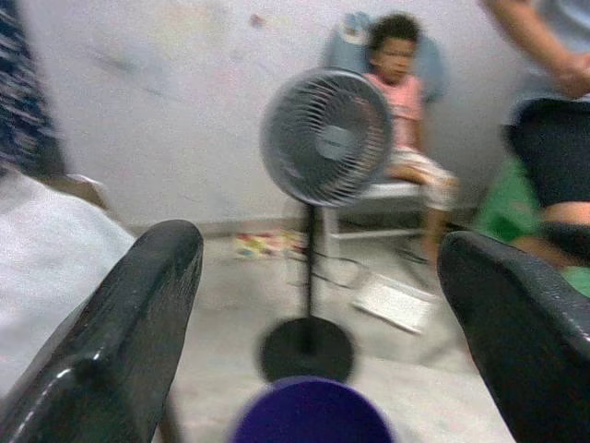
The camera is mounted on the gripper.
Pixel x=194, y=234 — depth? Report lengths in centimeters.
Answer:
9.5 centimeters.
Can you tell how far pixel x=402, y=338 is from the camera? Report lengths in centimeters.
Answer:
114.7 centimeters.
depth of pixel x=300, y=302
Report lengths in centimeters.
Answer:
125.6 centimeters.
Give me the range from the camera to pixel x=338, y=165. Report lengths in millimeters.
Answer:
718 millimeters.
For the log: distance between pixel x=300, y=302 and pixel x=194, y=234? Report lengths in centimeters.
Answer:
119.2 centimeters.
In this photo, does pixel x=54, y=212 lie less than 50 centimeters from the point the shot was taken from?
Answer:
Yes.
